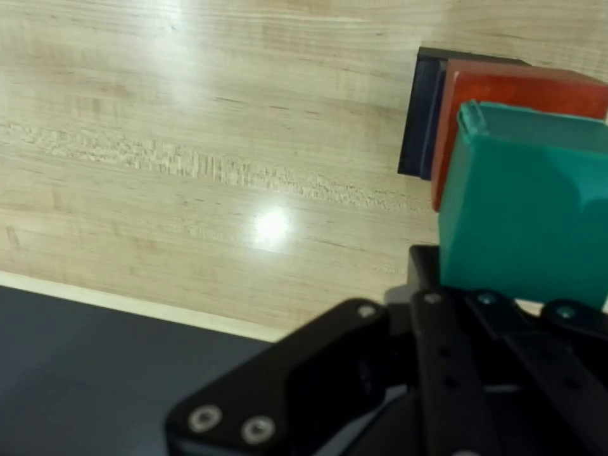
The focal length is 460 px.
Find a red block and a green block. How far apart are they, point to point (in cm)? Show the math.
Red block: pixel (542, 89), depth: about 14.6 cm
Green block: pixel (550, 185), depth: about 11.7 cm
Difference in the image plane: about 3.4 cm
Depth difference = 14.6 - 11.7 = 2.9 cm
Straight-line distance = sqrt(difference in the image plane^2 + depth difference^2) = sqrt(3.4^2 + 2.9^2) = 4.5 cm
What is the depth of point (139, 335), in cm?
176.1
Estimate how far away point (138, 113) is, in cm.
35.9
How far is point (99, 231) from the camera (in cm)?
41.4
